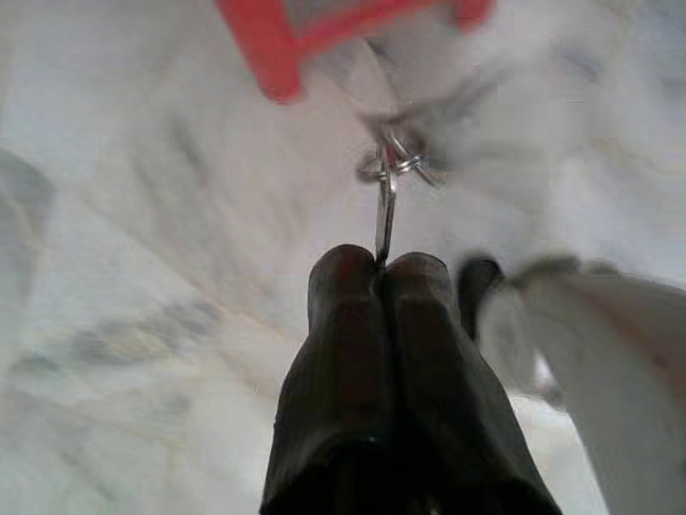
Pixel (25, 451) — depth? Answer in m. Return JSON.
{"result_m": 0.743}
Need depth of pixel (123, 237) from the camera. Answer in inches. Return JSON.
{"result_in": 25.8}
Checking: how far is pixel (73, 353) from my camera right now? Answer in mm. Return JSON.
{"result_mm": 684}
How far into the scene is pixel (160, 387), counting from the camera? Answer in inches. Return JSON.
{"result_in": 26.6}
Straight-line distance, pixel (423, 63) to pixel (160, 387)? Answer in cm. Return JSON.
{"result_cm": 62.3}
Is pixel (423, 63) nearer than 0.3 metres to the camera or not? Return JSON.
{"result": false}
